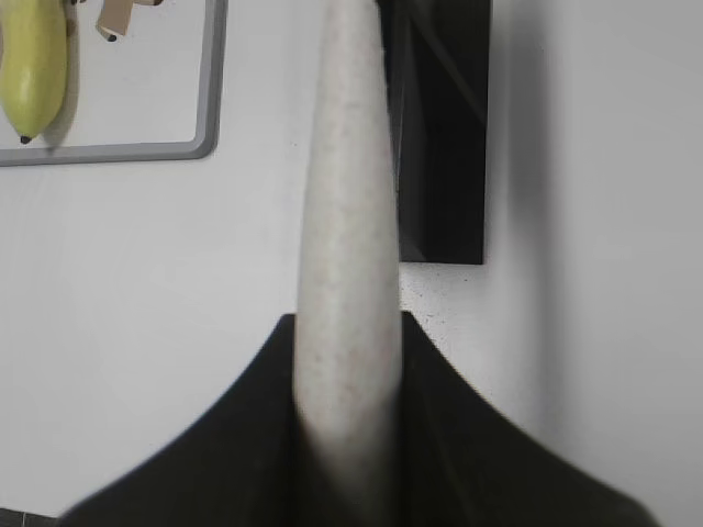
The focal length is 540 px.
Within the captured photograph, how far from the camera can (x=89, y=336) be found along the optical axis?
33.6cm

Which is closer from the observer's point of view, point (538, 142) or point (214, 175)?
point (538, 142)

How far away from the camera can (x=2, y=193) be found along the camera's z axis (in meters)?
0.366

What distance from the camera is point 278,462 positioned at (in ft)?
0.234

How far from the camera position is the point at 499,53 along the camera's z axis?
30.3 cm

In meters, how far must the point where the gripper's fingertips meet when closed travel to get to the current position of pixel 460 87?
0.172

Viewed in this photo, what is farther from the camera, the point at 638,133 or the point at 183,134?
the point at 183,134

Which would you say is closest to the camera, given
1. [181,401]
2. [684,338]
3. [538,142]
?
[684,338]

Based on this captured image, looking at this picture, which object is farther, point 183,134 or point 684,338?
point 183,134

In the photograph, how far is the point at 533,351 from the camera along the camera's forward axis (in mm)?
276

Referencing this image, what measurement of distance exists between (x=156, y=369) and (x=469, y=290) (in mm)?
189

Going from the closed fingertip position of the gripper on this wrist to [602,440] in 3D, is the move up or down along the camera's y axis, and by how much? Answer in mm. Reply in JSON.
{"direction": "down", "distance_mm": 70}

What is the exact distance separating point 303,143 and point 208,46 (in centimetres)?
9.0

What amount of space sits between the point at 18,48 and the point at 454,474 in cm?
37.6

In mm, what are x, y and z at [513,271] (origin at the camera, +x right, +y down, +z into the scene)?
(84, 15, 284)

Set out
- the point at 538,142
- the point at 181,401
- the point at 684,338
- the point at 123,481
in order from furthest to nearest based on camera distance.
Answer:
the point at 181,401
the point at 538,142
the point at 684,338
the point at 123,481

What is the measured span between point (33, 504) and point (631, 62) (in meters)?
0.426

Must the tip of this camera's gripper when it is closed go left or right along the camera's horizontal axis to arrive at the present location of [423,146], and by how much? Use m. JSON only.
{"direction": "right", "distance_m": 0.033}

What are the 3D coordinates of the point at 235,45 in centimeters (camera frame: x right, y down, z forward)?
(-7.5, -12.5, 34.3)

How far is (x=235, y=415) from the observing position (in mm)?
78

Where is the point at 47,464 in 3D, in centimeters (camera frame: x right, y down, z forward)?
(-18.6, 13.5, 32.9)

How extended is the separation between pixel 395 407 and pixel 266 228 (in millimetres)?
243

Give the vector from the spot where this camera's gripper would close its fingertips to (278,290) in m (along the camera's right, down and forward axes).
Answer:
(-0.042, 0.002, 0.191)

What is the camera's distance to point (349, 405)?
80 mm

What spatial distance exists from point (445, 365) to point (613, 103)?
244 mm

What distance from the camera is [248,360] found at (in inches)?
12.20

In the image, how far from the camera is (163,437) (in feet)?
1.033
